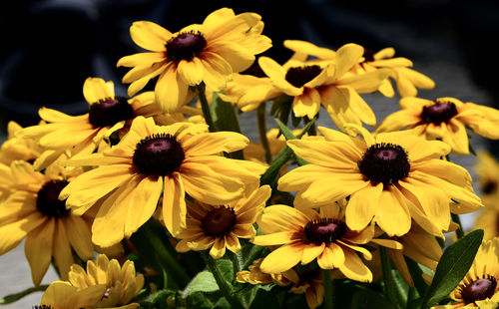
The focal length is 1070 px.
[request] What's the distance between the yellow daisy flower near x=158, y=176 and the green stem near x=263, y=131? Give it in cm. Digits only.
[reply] 14.0
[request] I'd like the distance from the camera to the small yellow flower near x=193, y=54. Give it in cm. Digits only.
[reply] 47.2
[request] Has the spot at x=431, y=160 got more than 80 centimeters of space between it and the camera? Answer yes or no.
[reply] No
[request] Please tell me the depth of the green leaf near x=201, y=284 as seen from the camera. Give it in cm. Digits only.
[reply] 43.2
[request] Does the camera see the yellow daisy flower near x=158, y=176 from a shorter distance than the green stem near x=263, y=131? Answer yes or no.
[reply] Yes
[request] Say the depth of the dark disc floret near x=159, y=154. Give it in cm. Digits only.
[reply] 41.4
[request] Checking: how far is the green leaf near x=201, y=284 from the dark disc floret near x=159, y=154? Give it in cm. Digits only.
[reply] 5.8
